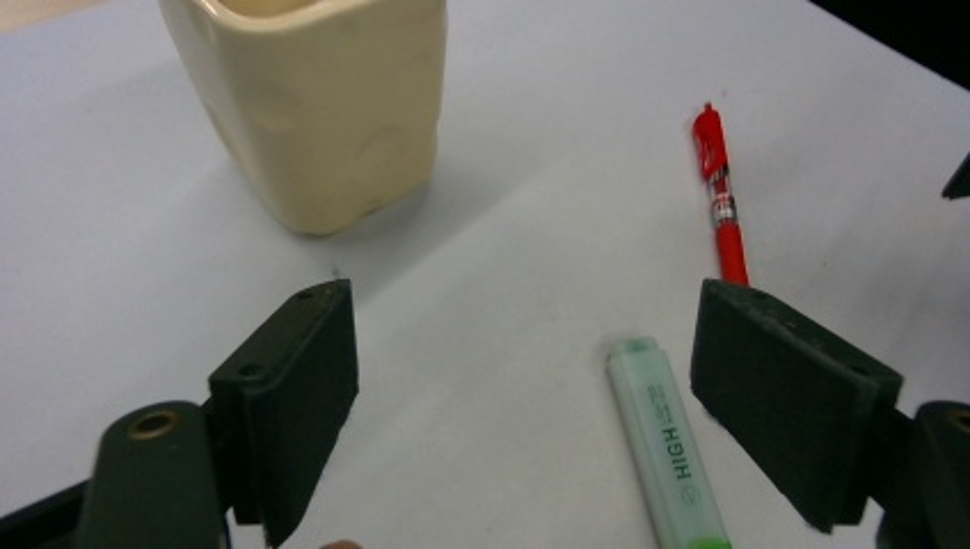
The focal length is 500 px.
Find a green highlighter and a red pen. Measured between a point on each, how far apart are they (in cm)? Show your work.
Green highlighter: pixel (689, 524), depth ≈ 18.0 cm
Red pen: pixel (708, 133), depth ≈ 28.9 cm
Gap in the image plane ≈ 18.3 cm
Depth gap = 28.9 − 18.0 = 10.9 cm
Distance = √(gap in the image plane² + depth gap²) = √(18.3² + 10.9²) = 21.3 cm
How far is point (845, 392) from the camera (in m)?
0.066
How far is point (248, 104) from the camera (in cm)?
15.9
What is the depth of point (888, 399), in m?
0.064
